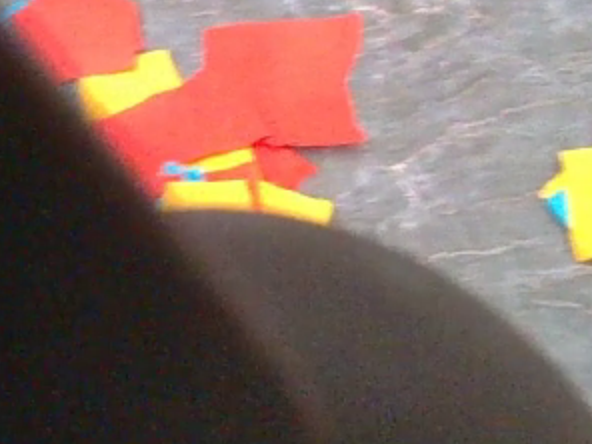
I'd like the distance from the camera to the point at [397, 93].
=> 0.316 m.
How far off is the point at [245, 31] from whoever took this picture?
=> 0.330 m.
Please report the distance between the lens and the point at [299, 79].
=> 0.319 m.
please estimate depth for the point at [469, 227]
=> 0.294 m.
